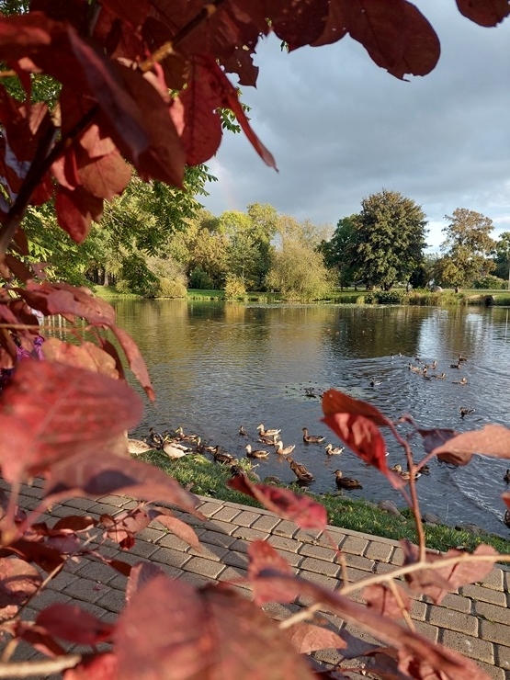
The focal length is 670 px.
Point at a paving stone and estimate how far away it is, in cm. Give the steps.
Pixel: (469, 646)
Endpoints: (442, 635), (493, 656)
Apparent size = sqrt((493 - 442)^2 + (656 - 635)^2) = 55 px
Physical size ≈ 18.0 cm
Distance = focal length * physical size / apparent size = 670 * 18.0 / 55 = 219.3 cm
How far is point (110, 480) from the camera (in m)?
1.096
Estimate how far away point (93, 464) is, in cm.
109.5
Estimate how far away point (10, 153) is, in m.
1.257
